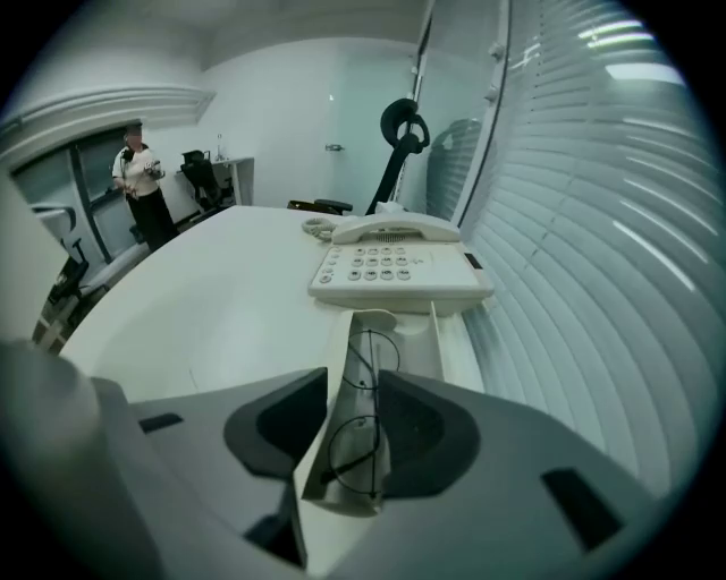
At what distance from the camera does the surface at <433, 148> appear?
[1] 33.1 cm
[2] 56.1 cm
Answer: 2
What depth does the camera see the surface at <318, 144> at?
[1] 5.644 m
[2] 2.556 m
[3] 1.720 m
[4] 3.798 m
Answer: 3
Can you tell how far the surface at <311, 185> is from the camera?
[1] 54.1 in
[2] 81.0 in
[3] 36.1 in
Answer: 2
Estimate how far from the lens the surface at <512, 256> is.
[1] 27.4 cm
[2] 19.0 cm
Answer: 2
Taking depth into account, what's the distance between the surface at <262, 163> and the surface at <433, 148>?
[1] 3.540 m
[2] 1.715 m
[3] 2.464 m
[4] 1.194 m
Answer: 3
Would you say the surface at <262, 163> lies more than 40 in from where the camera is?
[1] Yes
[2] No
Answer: 1
